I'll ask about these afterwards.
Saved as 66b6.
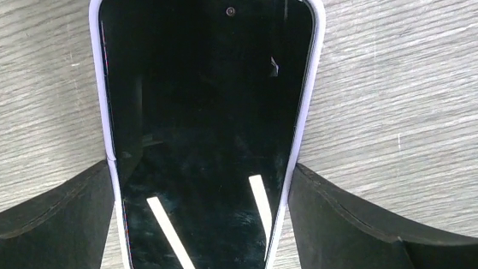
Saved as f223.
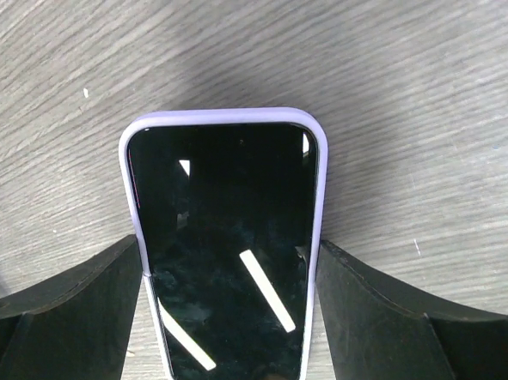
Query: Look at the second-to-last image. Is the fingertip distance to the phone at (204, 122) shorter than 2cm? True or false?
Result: false
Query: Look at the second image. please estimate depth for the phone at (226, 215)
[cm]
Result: around 12.8cm
